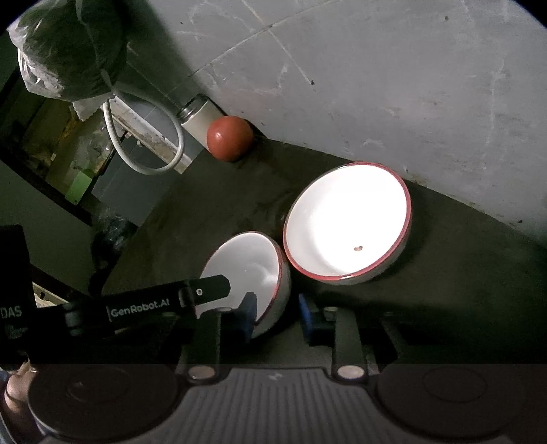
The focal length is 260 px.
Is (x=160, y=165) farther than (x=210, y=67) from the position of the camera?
Yes

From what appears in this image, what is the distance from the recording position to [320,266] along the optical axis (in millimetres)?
158

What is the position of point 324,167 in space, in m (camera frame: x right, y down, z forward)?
(0.052, -0.056, 0.252)

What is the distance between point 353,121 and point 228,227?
0.601 ft

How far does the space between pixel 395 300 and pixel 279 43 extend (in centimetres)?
19.5

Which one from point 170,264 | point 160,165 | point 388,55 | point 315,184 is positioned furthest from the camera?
point 160,165

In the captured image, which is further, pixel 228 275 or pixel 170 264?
pixel 170 264

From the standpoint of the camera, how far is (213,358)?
6.0cm

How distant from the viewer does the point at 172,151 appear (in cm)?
73.4

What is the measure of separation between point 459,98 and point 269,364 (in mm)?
205

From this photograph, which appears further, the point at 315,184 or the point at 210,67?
the point at 210,67

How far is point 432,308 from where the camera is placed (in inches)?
4.81

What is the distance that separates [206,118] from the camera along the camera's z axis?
0.393 m

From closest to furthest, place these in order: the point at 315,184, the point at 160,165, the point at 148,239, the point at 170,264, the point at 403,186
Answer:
the point at 403,186, the point at 315,184, the point at 170,264, the point at 148,239, the point at 160,165

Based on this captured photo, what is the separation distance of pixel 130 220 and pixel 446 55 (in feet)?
4.103

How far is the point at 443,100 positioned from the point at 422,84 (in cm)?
1.4

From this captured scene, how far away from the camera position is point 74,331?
4.51 inches

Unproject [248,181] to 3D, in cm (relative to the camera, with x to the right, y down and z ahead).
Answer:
(-3.2, -5.3, 32.6)

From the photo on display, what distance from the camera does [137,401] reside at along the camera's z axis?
3.9 cm

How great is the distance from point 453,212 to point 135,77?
2.161 ft

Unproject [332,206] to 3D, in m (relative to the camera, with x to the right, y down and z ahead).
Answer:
(0.041, -0.011, 0.174)

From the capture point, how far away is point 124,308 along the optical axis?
0.130m

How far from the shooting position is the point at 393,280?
0.486 ft
